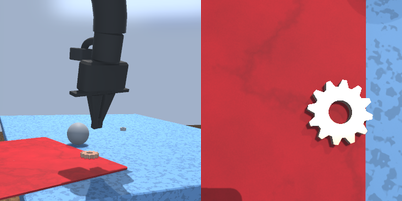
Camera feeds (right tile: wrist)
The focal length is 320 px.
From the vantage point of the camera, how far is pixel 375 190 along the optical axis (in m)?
0.197

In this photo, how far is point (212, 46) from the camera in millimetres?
198

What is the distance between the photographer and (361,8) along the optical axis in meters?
0.208

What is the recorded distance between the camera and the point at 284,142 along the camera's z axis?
194mm

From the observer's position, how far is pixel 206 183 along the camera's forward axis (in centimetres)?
18.8

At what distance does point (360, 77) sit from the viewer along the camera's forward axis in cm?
20.2

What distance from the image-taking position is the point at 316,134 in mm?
196

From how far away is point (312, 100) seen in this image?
0.198m

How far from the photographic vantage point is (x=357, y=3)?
20.8 cm
